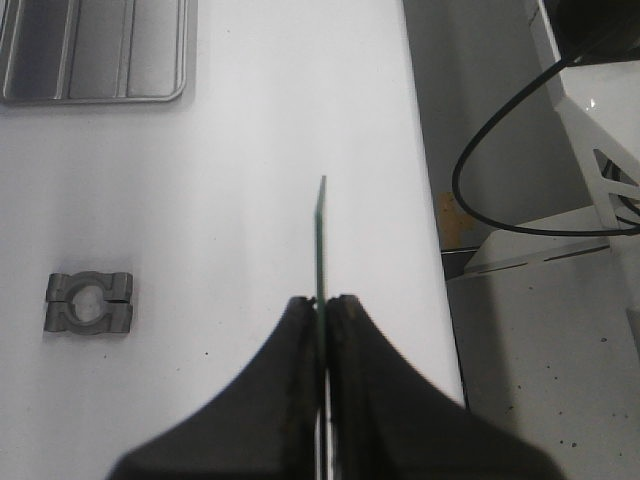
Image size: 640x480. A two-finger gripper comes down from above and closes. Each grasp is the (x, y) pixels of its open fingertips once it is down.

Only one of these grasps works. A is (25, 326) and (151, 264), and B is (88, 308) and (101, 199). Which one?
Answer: A

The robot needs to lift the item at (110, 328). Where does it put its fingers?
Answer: [[85, 354], [98, 258]]

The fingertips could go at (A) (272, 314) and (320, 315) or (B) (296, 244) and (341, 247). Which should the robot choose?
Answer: B

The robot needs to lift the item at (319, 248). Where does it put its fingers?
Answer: [[300, 239], [338, 241]]

